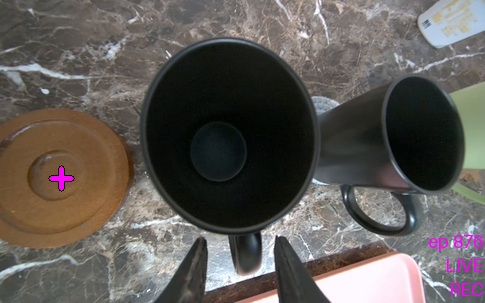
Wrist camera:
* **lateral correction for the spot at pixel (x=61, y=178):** left
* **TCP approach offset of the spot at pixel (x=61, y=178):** 5.8 centimeters
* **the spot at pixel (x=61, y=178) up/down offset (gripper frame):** 0.3 centimeters up
